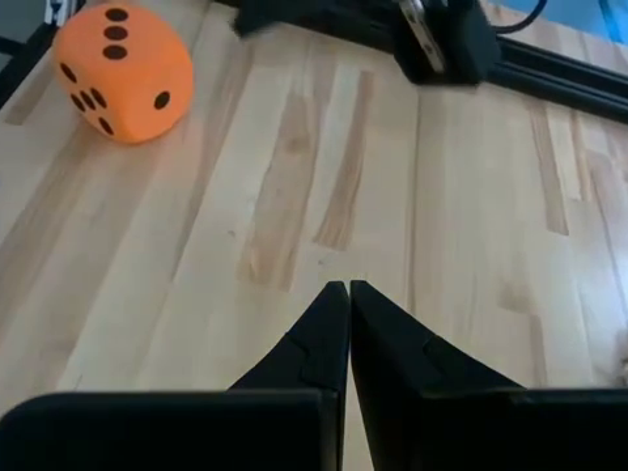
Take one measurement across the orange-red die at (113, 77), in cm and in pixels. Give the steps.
True size ≈ 9.9 cm
Endpoints: (75, 103), (177, 35)
Apparent size = √((177 - 75)² + (103 - 35)²) = 123 px
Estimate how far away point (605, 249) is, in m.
0.427
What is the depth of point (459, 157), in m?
0.449
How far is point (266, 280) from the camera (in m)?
0.335
